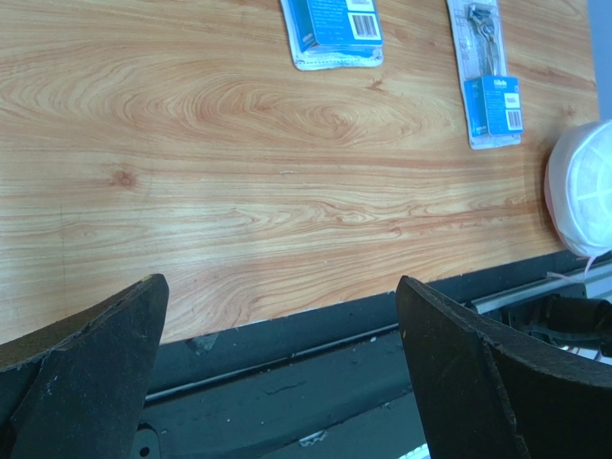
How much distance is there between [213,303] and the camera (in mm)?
303

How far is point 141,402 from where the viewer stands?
0.394 ft

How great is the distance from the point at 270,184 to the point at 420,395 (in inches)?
9.42

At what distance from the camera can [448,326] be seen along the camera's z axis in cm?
10.5

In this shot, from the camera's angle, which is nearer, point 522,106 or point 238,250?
point 238,250

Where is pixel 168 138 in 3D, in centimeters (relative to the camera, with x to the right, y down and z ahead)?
(-9.9, -6.5, 29.3)

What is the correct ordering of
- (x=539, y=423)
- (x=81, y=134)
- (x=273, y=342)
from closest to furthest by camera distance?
(x=539, y=423)
(x=81, y=134)
(x=273, y=342)

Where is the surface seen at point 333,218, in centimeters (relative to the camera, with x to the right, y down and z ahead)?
(2.4, -1.0, 37.2)

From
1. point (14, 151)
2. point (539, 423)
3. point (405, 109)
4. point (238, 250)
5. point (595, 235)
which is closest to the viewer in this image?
point (539, 423)

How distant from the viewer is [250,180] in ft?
1.076

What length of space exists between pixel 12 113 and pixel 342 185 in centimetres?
25.5

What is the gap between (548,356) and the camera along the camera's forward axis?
0.081m

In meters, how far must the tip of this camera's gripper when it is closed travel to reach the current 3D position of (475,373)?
0.075

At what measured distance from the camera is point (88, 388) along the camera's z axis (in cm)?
8.7

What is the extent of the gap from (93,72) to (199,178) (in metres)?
0.098

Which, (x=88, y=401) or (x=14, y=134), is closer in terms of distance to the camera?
(x=88, y=401)

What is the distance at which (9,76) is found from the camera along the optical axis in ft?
0.786

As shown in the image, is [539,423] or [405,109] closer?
[539,423]

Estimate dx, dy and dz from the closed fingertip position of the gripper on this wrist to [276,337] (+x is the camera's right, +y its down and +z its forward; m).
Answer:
(-0.016, 0.071, 0.199)

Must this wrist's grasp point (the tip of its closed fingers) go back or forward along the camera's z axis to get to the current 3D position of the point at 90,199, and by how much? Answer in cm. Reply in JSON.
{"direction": "forward", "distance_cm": 11.2}

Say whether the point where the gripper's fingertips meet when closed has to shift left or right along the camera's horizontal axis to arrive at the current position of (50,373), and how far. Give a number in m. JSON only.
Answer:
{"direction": "left", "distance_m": 0.038}

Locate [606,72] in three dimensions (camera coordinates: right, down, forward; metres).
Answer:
(0.501, -0.261, 0.714)

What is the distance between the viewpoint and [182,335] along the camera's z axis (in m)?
0.288

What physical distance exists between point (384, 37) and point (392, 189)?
157 millimetres

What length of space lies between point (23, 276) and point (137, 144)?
0.111 metres

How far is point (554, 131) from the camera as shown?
2.009ft

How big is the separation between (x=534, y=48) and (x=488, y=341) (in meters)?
0.646
